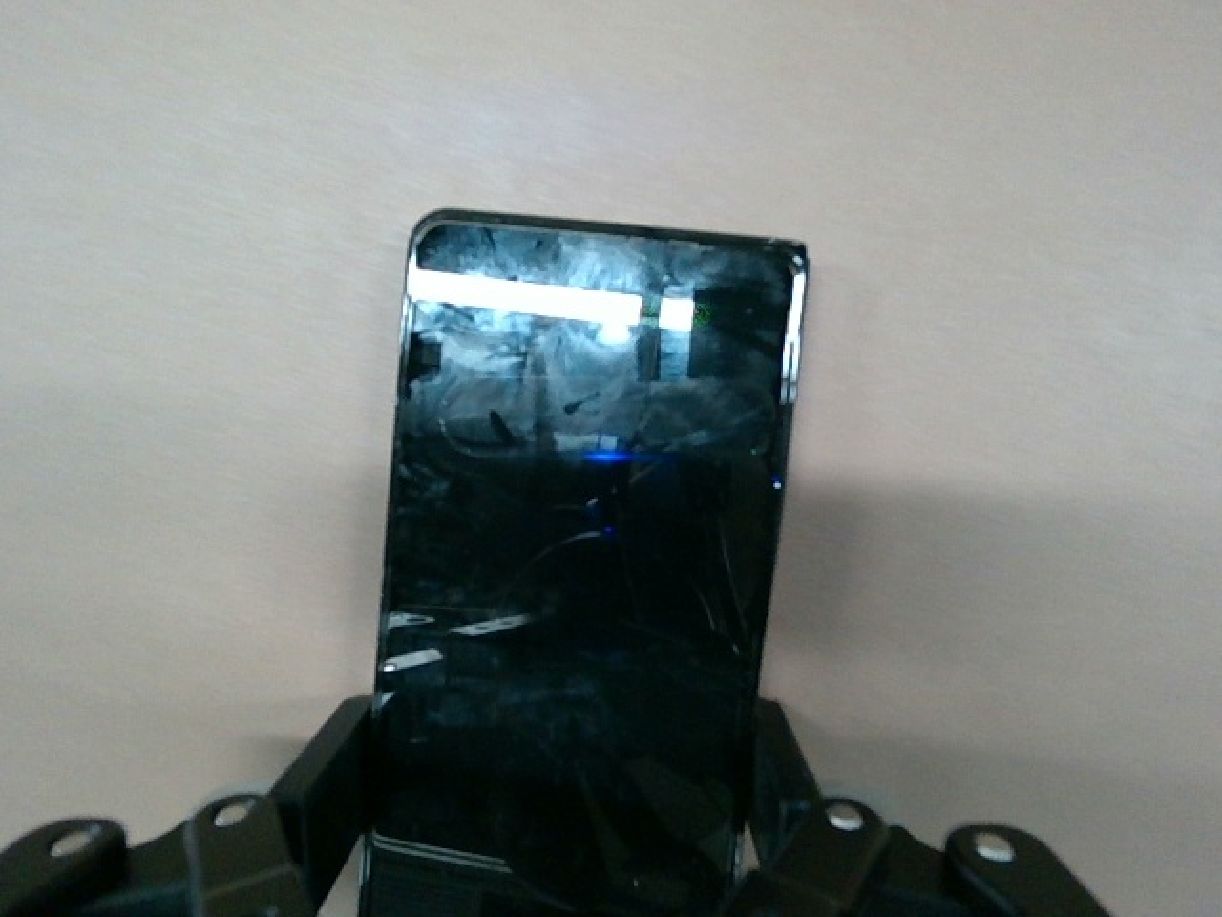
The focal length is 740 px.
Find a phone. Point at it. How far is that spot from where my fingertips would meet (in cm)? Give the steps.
Where the fingertips would meet: pixel (567, 730), depth ≈ 16.4 cm
Phone: pixel (600, 373), depth ≈ 13.8 cm
Ahead = object depth - fingertip depth = 13.8 - 16.4 = -2.6 cm
Right of the fingertips ≈ 0.8 cm
Down from the fingertips ≈ -7.6 cm
Straight-line distance = √(ahead² + right² + down²) = √((-2.6)² + 0.8² + (-7.6)²) = 8.1 cm
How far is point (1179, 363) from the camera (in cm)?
14.1
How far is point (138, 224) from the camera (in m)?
0.14
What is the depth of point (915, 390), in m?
0.14
